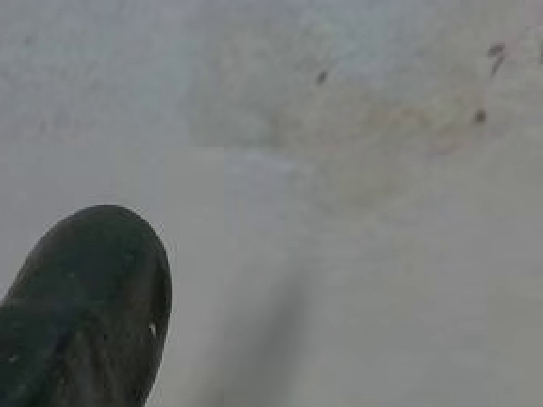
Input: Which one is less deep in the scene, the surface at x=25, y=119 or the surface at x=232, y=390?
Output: the surface at x=25, y=119
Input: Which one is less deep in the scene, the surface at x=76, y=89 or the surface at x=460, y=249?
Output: the surface at x=76, y=89
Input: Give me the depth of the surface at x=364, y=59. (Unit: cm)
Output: 26.7 cm
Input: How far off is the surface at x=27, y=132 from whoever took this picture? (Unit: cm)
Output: 25.8 cm
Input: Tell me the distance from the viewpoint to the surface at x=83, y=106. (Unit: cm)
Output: 25.8 cm
